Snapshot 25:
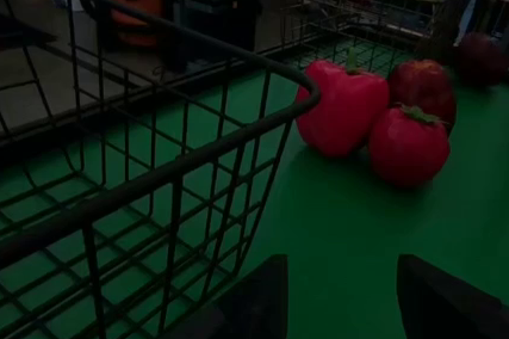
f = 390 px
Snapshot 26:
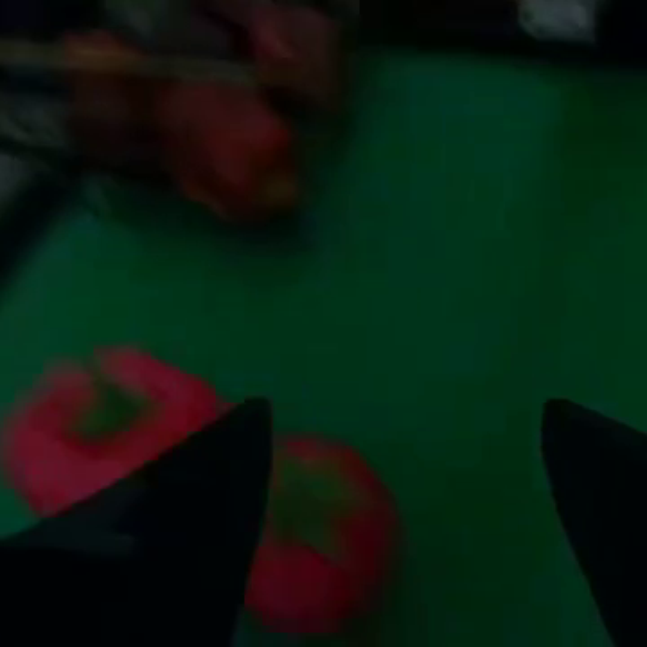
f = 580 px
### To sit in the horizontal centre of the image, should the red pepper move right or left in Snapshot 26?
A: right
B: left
A: right

